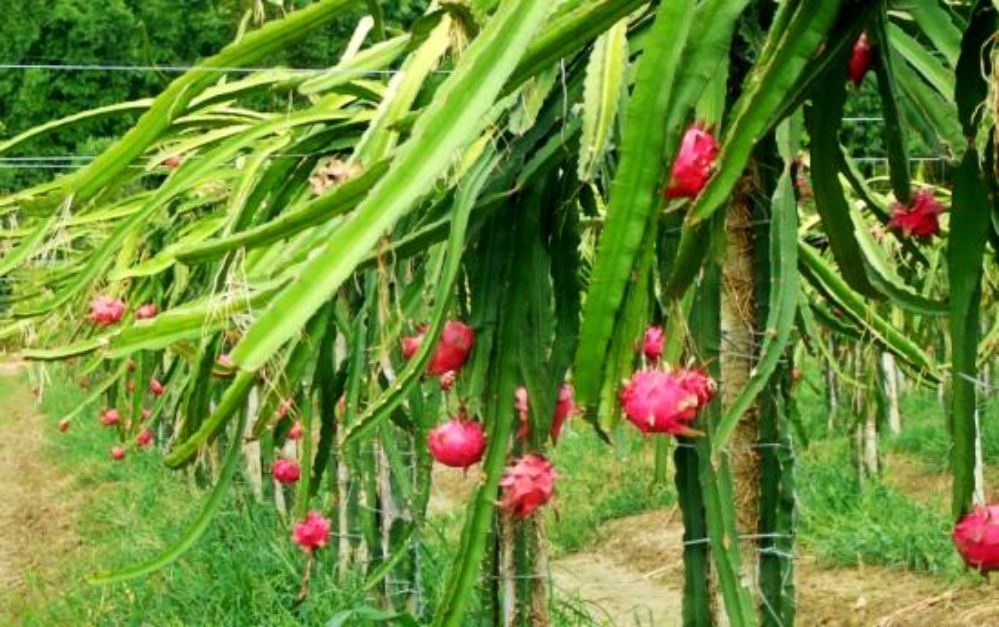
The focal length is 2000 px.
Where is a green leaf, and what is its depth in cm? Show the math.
Position in the image: (195, 524)
Opposite edges: (102, 584), (246, 411)
Size in the image = √((246 − 102)² + (584 − 411)²) = 225 px
True size ≈ 40.5 cm
Distance = focal length × true size ÷ size in the image = 2000 × 40.5 ÷ 225 = 360.0 cm
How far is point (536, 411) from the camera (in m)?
3.349
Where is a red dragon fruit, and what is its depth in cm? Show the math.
Position in the image: (662, 402)
Opposite edges: (622, 391), (696, 411)
Size in the image = √((696 − 622)² + (411 − 391)²) = 77 px
True size ≈ 11.3 cm
Distance = focal length × true size ÷ size in the image = 2000 × 11.3 ÷ 77 = 293.5 cm
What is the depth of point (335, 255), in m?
2.669
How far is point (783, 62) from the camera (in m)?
2.677
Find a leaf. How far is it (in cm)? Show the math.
Position in the image: (774, 309)
Opposite edges: (720, 451), (792, 157)
Size in the image = √((792 − 720)² + (451 − 157)²) = 303 px
True size ≈ 44.6 cm
Distance = focal length × true size ÷ size in the image = 2000 × 44.6 ÷ 303 = 294.4 cm
